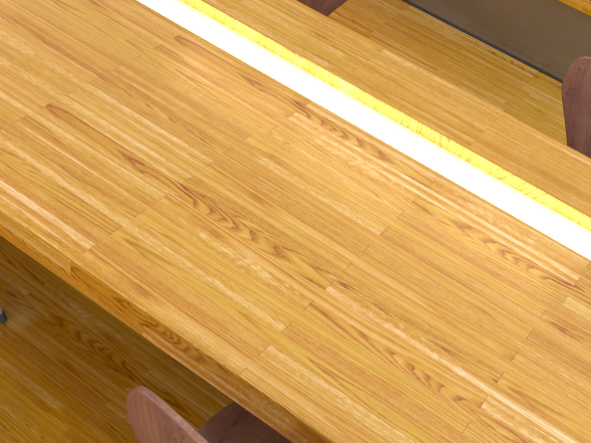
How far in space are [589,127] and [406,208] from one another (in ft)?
3.88

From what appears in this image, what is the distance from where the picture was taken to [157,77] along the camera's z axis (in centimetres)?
139

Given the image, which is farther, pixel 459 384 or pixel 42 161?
pixel 42 161

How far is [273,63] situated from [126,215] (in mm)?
493

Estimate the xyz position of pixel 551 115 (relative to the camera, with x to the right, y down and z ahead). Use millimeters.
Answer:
(947, -389, 3314)

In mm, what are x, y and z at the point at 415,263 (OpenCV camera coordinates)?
(162, 57, 1198)

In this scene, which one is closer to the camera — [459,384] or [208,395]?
[459,384]

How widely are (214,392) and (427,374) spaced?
740 mm

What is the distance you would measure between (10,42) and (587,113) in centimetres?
148

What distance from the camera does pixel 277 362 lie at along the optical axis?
1.02 metres

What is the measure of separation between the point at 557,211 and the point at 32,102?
0.81 meters

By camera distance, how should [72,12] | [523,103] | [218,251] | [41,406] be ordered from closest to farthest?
[218,251], [72,12], [41,406], [523,103]

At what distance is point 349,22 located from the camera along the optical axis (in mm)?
3507

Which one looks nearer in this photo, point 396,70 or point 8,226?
point 8,226

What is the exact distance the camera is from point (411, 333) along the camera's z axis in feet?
3.61

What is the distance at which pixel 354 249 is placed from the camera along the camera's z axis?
46.9 inches

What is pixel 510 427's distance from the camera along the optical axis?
3.36 ft

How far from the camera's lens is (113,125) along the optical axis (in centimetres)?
128

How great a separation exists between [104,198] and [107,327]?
668 millimetres

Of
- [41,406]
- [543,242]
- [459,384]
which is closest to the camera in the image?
[459,384]

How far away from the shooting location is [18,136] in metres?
1.22

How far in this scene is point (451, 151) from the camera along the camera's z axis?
4.72 ft

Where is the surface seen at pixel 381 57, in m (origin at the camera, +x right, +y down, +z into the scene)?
(0.15, -0.29, 1.57)
